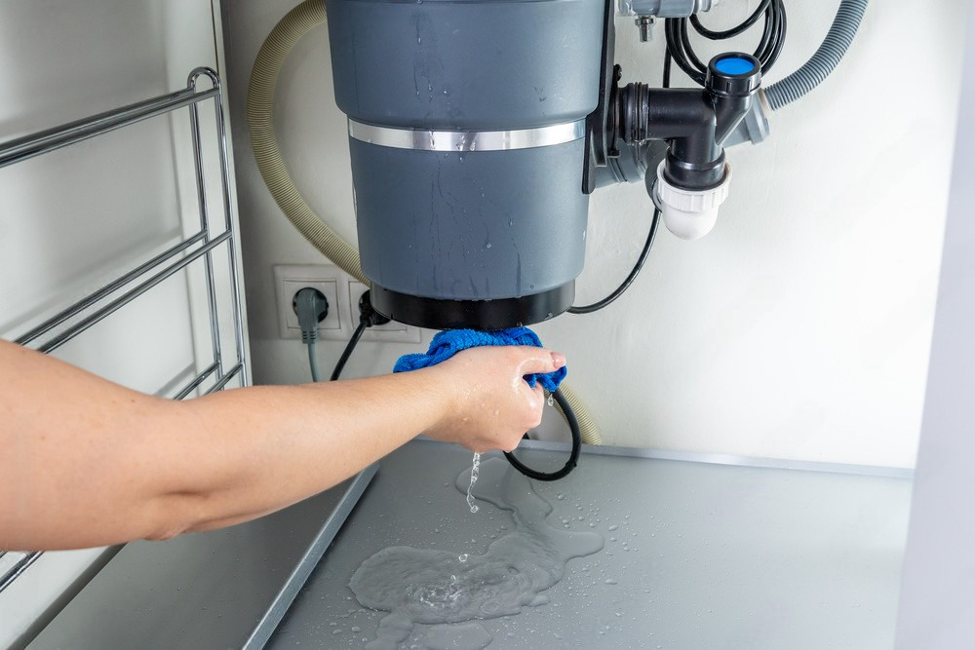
(1) How long is the black pipe fitting in reality?
1) 0.14 m
2) 0.03 m
3) 0.29 m
4) 0.07 m
Solution: 1)
(2) Is the white plastic nut's width under 0.12 m?
1) Yes
2) No
Solution: 1)
(3) Distance of the black pipe fitting at pixel (689, 119) relative to the white plastic nut at pixel (690, 206)?
1) 0.08 m
2) 0.04 m
Solution: 1)
(4) Which of these is closer to the viewer: the black pipe fitting or the black power cord at pixel (566, 408)?
1) the black power cord
2) the black pipe fitting
Solution: 2)
